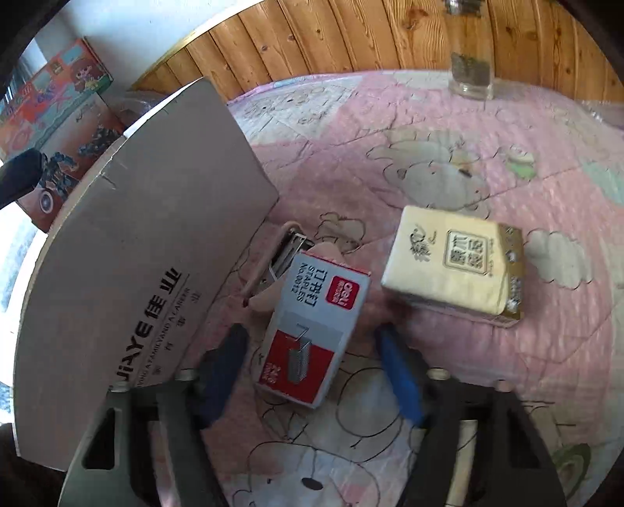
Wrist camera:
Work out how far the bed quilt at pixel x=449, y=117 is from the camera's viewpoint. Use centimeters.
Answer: I'd say 19.1 cm.
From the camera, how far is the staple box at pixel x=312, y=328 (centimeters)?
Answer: Somewhere near 9.9 cm.
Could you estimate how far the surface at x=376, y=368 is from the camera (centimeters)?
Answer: 11.1 cm or so.
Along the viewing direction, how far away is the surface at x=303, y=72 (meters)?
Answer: The camera is 0.377 m from the surface at x=303, y=72.
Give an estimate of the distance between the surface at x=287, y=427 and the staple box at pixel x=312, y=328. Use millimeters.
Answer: It's about 63 mm.
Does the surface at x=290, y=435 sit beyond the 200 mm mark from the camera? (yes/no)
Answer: no
